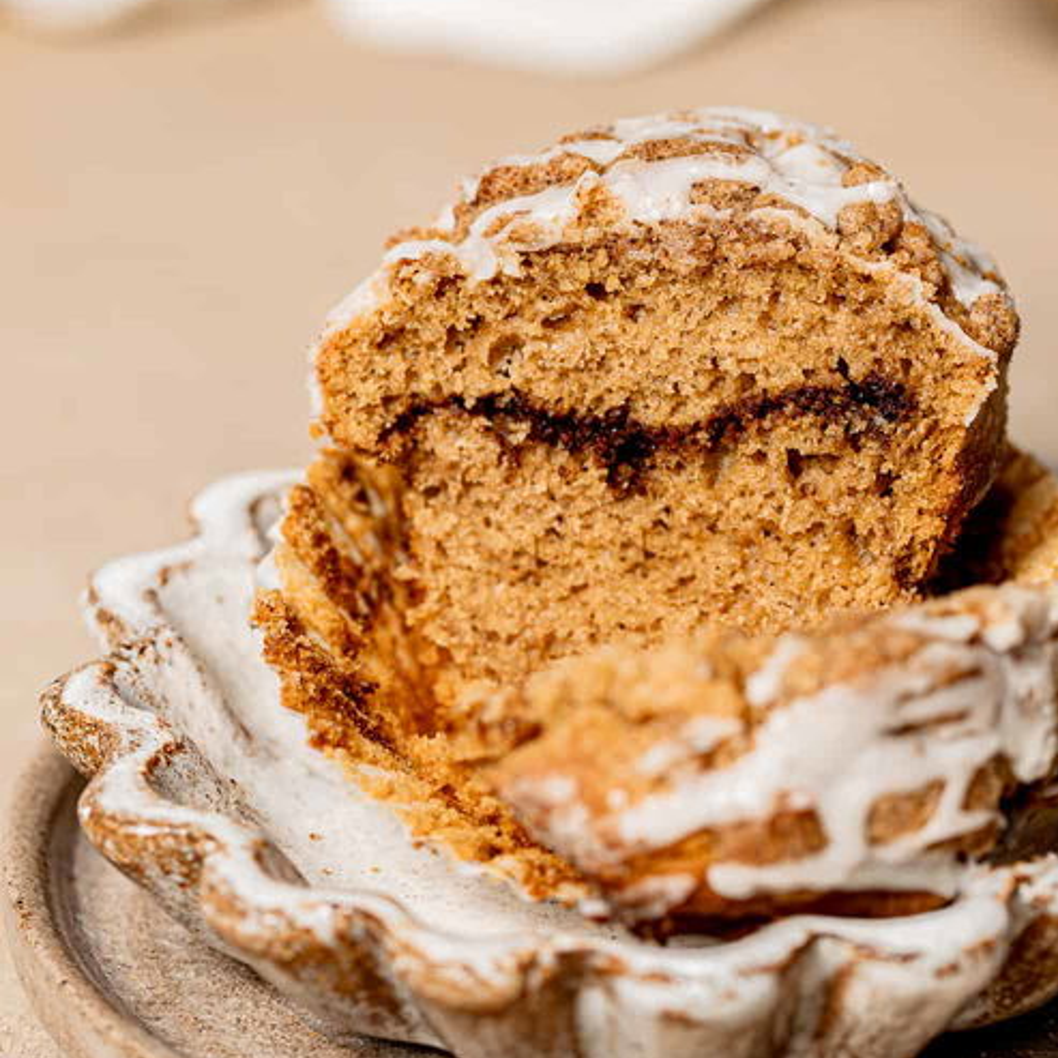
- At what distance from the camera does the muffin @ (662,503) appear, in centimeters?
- 42.6 cm
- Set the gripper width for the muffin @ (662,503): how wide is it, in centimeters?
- 8.6 cm
